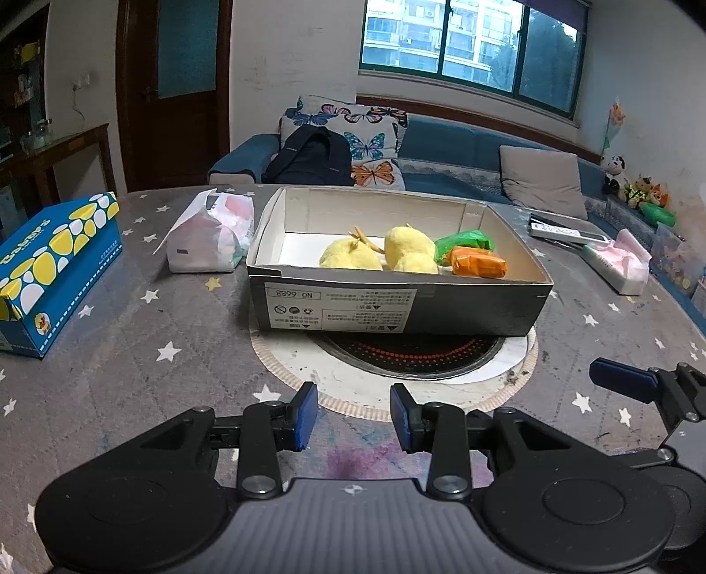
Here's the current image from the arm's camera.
**Question:** Looking from the camera, how much further away is the pink tissue pack @ (622,269) than the orange packet @ (478,266)?
**Answer:** 13.7 cm

**Question:** is the camera less than 14 cm away from the white plastic bag @ (212,238)
**Answer:** no

**Question:** How far away does the dark cardboard box @ (397,304) sit from the point where this was shot?
**Answer:** 26.6 cm

**Question:** distance camera the green packet @ (465,240)
**Answer:** 31.5 cm

**Question:** Point (194,428): less than 10 cm from camera?
**Answer:** yes

**Question:** In terms of distance to the camera, which is greater: point (125,257) or point (285,81)?
**Answer:** point (285,81)

